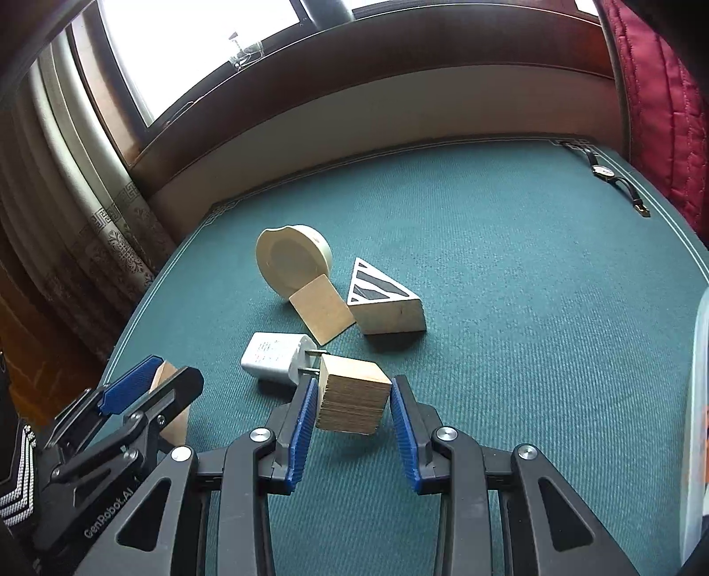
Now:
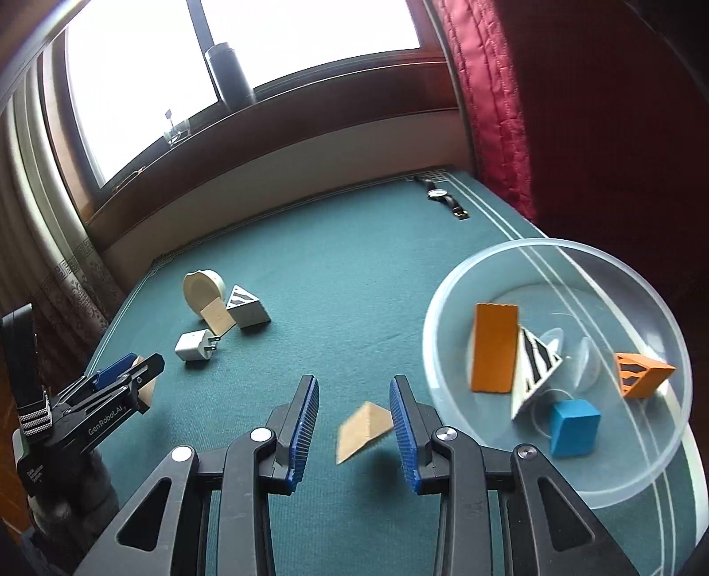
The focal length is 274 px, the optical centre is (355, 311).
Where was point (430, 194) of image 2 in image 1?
[596, 170]
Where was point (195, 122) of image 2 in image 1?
[270, 43]
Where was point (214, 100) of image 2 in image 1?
[295, 21]
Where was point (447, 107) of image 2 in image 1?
[596, 73]
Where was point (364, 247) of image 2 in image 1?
[547, 225]
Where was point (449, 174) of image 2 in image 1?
[598, 149]
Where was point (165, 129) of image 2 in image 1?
[232, 54]
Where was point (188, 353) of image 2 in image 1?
[265, 373]
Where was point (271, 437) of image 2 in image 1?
on the gripper
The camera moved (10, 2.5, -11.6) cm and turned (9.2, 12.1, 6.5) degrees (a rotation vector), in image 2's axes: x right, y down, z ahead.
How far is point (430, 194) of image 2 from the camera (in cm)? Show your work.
Match in image 1: (596, 170)
Lens distortion: too large to triangulate
Depth by eye ≈ 38.8 cm
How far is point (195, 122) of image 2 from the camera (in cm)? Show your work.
Match in image 1: (270, 43)
Lens distortion: too large to triangulate
Depth by eye ≈ 44.0 cm
